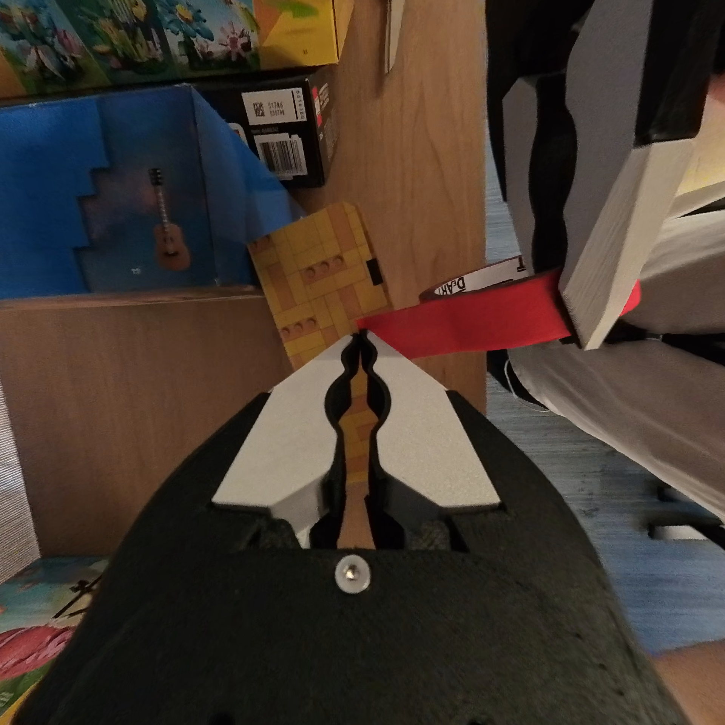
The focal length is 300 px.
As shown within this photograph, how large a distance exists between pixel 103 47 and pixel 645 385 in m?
0.531

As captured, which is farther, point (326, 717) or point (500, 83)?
point (500, 83)

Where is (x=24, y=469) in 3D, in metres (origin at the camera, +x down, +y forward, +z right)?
(0.143, 0.404, -0.449)

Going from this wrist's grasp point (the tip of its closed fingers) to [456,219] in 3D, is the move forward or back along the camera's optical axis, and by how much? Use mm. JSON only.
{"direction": "forward", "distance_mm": 170}

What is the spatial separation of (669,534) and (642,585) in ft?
1.097

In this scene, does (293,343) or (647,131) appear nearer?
(647,131)

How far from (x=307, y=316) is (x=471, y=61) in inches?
13.30

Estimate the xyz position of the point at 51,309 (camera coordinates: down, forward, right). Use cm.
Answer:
(-6.5, 37.0, -37.8)

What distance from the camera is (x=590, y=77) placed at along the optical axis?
0.084 m

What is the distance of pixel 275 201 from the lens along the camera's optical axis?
0.662 ft

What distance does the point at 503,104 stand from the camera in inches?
4.91

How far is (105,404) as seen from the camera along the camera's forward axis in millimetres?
382

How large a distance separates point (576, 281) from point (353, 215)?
0.100 m

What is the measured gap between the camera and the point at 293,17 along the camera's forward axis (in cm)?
18.2

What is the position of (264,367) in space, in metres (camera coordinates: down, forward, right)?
(0.006, 0.362, -0.116)

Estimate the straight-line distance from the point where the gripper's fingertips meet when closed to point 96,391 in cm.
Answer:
40.7

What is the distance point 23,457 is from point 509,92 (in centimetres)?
62.3

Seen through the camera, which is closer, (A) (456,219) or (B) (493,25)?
(B) (493,25)

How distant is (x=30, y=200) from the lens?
4.99 inches

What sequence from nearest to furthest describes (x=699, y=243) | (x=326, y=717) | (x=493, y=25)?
(x=326, y=717) < (x=493, y=25) < (x=699, y=243)

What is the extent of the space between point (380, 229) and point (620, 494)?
195.4 cm

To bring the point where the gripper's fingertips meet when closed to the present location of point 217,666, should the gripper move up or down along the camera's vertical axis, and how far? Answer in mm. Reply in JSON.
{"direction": "down", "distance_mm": 55}

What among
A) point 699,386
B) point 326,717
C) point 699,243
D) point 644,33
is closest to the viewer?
point 326,717

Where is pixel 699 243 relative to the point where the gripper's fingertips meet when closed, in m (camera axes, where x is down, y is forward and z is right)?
(-0.100, 0.139, 0.325)

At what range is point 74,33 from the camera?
0.624 ft

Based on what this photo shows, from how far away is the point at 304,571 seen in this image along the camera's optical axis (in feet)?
0.166

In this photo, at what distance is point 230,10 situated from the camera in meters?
0.181
